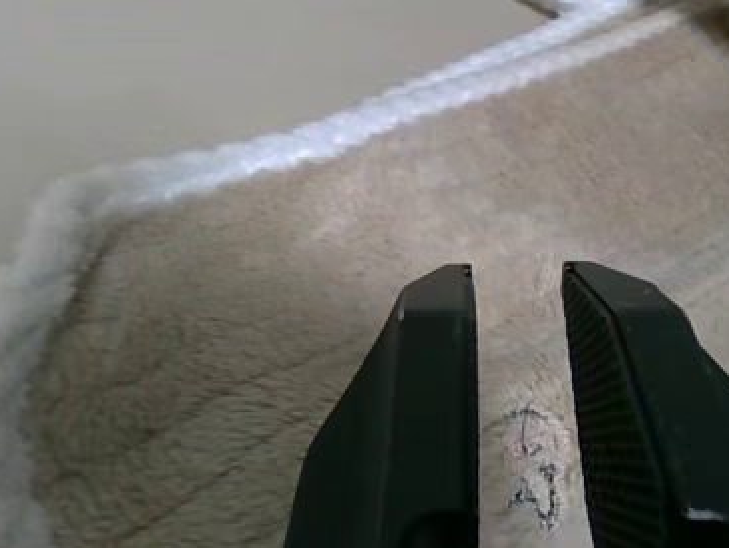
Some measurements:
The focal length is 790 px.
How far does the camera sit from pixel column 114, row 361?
around 4.6 inches

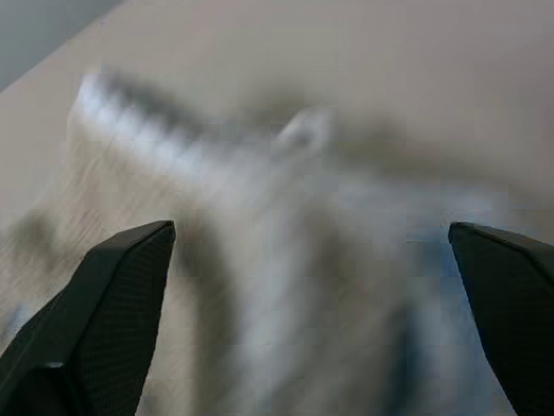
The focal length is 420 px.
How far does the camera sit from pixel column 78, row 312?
around 2.4 inches

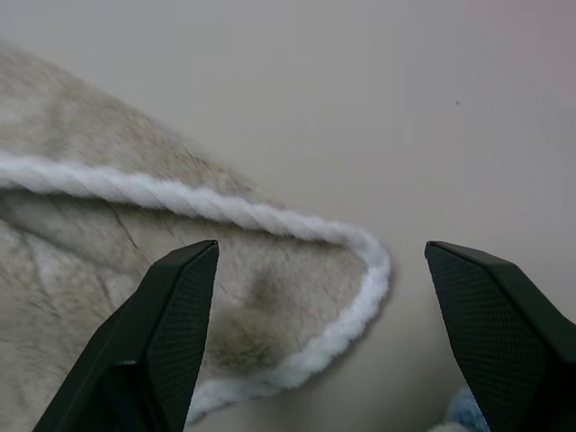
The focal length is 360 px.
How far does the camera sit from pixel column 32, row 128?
around 4.7 inches

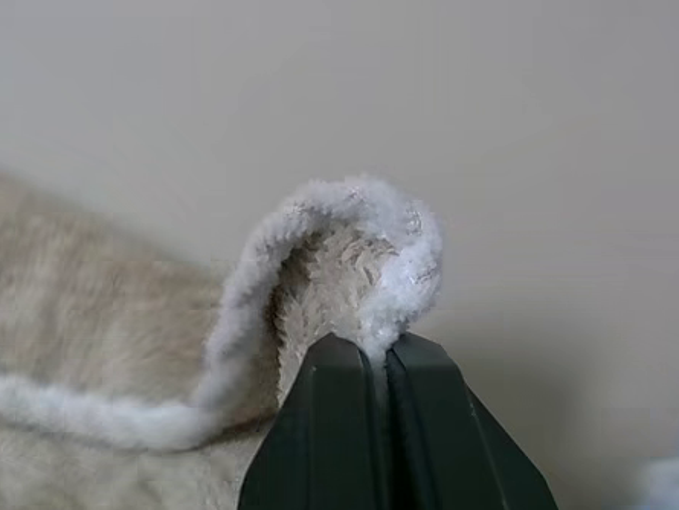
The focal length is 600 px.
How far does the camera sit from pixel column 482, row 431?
around 2.8 inches

